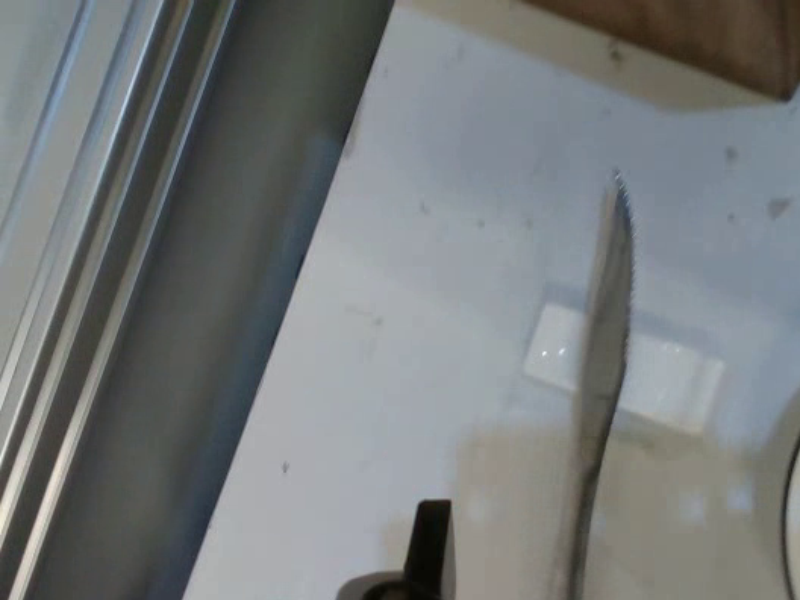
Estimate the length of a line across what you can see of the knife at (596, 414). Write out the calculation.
Actual span ≈ 1.5 cm
Edges: (576, 412), (612, 416)
Apparent span = sqrt((612 - 576)^2 + (416 - 412)^2) = 36 px
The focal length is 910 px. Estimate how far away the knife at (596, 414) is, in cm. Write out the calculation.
Depth = focal length * actual span / apparent span = 910 * 1.5 / 36 = 37.9 cm
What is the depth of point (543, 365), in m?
0.375
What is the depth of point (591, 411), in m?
0.367
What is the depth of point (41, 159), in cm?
46.8
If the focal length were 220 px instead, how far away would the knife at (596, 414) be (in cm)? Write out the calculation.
Depth = focal length * actual span / apparent span = 220 * 1.5 / 36 = 9.2 cm
